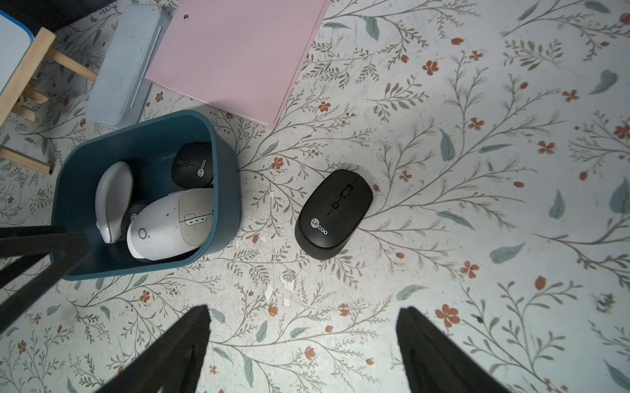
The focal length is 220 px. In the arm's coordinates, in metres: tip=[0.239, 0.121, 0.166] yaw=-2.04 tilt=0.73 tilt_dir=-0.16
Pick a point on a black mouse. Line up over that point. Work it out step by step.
Black mouse: at (335, 208)
Spot straight below the gripper: (344, 274)
Error right in the picture ≈ -0.003 m
Error up in the picture ≈ 0.064 m
Picture right, in the arm's axes = (cos(yaw), sin(yaw)) = (cos(-2.04), sin(-2.04)) = (-0.452, -0.892)
Picture up, in the arm's axes = (-sin(yaw), cos(yaw)) = (0.892, -0.452)
Move = error right * picture right + error up * picture up = -0.003 * (-0.452, -0.892) + 0.064 * (0.892, -0.452) = (0.058, -0.026) m
Goal = tip + move = (0.239, 0.121) + (0.058, -0.026) = (0.297, 0.095) m
Distance to move = sqrt(0.058^2 + (-0.026)^2) = 0.064 m
Lined up before moving (within 0.02 m)? 0.064 >= 0.02, so no
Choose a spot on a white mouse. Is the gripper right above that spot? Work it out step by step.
White mouse: at (171, 227)
Spot straight below the gripper: (344, 274)
Error right in the picture ≈ -0.172 m
Error up in the picture ≈ 0.046 m
Picture right, in the arm's axes = (cos(yaw), sin(yaw)) = (cos(-2.04), sin(-2.04)) = (-0.452, -0.892)
Picture up, in the arm's axes = (-sin(yaw), cos(yaw)) = (0.892, -0.452)
Move = error right * picture right + error up * picture up = -0.172 * (-0.452, -0.892) + 0.046 * (0.892, -0.452) = (0.119, 0.133) m
Goal = tip + move = (0.239, 0.121) + (0.119, 0.133) = (0.358, 0.254) m
Distance to move = sqrt(0.119^2 + 0.133^2) = 0.178 m
Lined up (within 0.02 m)? 0.178 >= 0.02, so no
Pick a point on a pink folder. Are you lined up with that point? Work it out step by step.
Pink folder: at (230, 55)
Spot straight below the gripper: (344, 274)
Error right in the picture ≈ -0.156 m
Error up in the picture ≈ 0.286 m
Picture right, in the arm's axes = (cos(yaw), sin(yaw)) = (cos(-2.04), sin(-2.04)) = (-0.452, -0.892)
Picture up, in the arm's axes = (-sin(yaw), cos(yaw)) = (0.892, -0.452)
Move = error right * picture right + error up * picture up = -0.156 * (-0.452, -0.892) + 0.286 * (0.892, -0.452) = (0.326, 0.010) m
Goal = tip + move = (0.239, 0.121) + (0.326, 0.010) = (0.565, 0.131) m
Distance to move = sqrt(0.326^2 + 0.010^2) = 0.326 m
Lined up (within 0.02 m)? 0.326 >= 0.02, so no
